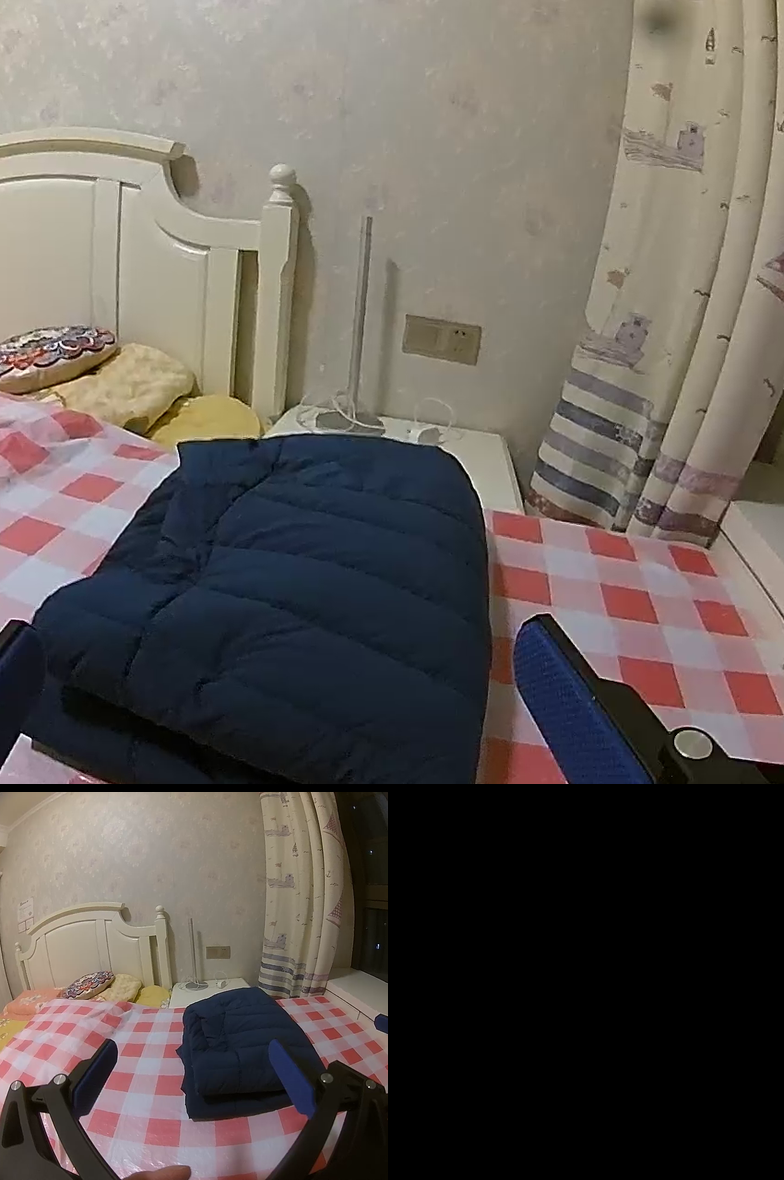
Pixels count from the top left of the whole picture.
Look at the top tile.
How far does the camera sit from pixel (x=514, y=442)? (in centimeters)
126.4cm
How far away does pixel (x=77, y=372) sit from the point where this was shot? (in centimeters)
99.7cm
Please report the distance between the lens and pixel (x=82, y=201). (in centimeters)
115.3cm
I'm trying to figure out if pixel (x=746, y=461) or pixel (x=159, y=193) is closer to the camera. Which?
pixel (x=746, y=461)
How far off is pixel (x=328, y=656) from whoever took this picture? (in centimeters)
23.6cm
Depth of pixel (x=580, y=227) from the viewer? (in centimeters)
113.4cm
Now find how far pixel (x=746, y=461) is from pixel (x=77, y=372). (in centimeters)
111.7cm
